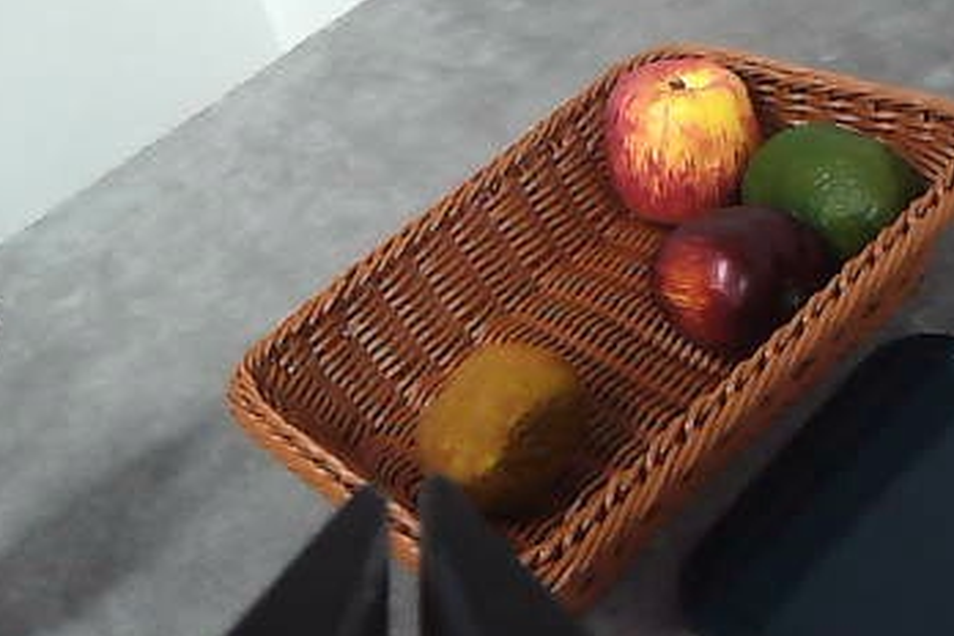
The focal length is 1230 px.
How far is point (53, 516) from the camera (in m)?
0.57
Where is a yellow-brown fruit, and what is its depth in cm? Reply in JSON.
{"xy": [500, 426], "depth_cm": 46.3}
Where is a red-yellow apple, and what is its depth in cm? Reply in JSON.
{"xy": [678, 135], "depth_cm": 54.1}
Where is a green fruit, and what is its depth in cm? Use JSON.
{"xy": [832, 182], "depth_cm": 49.1}
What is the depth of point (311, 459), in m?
0.47
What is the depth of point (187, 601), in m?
0.51
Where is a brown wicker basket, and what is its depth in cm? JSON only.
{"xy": [404, 289], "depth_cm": 55.5}
